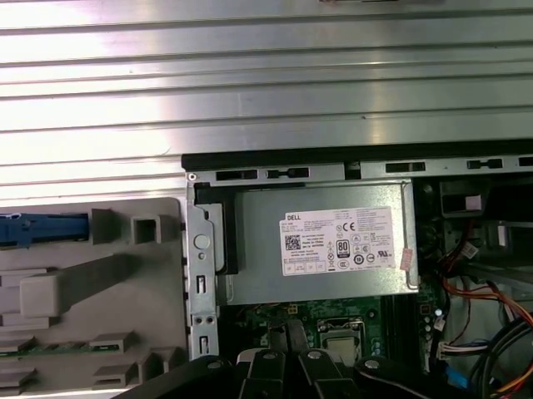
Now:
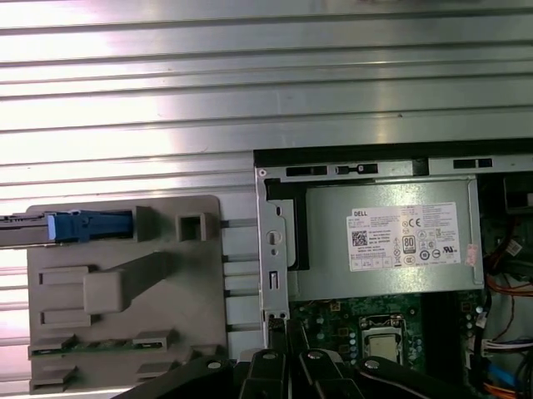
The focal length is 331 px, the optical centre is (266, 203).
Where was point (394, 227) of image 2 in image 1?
[328, 231]
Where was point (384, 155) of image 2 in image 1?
[316, 159]
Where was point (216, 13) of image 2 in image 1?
[177, 15]
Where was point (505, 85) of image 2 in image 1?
[468, 87]
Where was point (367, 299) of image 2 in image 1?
[326, 302]
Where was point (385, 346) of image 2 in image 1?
[343, 349]
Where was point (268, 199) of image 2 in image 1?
[196, 204]
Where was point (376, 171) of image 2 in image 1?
[306, 175]
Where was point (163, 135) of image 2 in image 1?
[124, 138]
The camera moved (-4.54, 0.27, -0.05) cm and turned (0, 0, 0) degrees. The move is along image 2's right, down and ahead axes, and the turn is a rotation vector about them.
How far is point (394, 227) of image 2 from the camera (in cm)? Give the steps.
Same point in image 1: (328, 231)
Lens distortion: small
Without the rotation = (328, 231) rotated by (0, 0, 0) degrees = (328, 231)
Parallax in x = 328 − 394 = -66 px
Pixels from centre = 328 − 266 = 62 px
Depth = (focal length × move right − pixels from centre × move ahead) / parallax = (331 × (-4.54) − 62 × (-0.05)) / (-66) = (-1502.74 − (-3.1)) / (-66) = -1499.64 / (-66) = 22.7 cm
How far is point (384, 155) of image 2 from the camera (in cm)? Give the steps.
Same point in image 1: (316, 159)
Lens distortion: small
Without the rotation = (316, 159) rotated by (0, 0, 0) degrees = (316, 159)
Parallax in x = 316 − 384 = -68 px
Pixels from centre = 316 − 266 = 50 px
Depth = (focal length × move right − pixels from centre × move ahead) / parallax = (331 × (-4.54) − 50 × (-0.05)) / (-68) = (-1502.74 − (-2.5)) / (-68) = -1500.24 / (-68) = 22.1 cm
